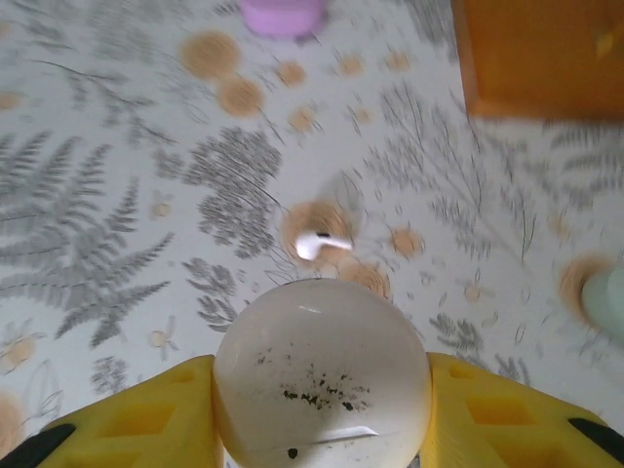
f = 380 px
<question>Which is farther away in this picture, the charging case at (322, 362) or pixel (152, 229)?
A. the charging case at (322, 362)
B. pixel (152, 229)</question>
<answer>B.</answer>
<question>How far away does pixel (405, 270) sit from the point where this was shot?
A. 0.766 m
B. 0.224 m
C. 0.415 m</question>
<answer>B.</answer>
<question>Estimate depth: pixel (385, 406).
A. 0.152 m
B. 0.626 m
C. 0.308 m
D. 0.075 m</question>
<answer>D.</answer>
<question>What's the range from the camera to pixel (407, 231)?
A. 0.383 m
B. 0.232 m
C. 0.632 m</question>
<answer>B.</answer>
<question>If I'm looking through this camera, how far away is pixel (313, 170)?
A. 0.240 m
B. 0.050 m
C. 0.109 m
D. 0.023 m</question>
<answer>A.</answer>
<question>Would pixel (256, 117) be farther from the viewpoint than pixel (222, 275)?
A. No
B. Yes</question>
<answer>B.</answer>
